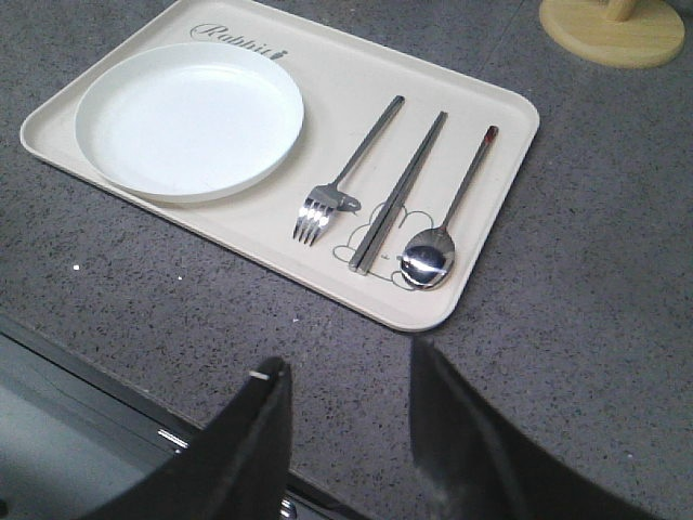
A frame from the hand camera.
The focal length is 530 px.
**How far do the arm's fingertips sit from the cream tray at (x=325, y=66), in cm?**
I estimate 44.6 centimetres.

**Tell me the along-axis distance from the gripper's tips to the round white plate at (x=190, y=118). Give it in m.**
0.370 metres from the fingertips.

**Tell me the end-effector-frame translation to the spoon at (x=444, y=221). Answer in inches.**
The gripper should go 2.8 inches to the right, 2.1 inches down and 11.4 inches forward.

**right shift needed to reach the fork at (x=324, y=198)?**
no

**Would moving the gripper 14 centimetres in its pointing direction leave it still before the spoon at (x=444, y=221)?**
yes

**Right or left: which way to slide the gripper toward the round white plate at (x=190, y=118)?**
That's left.

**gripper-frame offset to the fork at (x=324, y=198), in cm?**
Using the gripper's own axes, the move from the fingertips to the fork at (x=324, y=198) is 2.0 centimetres to the left, 3.8 centimetres down and 30.1 centimetres forward.

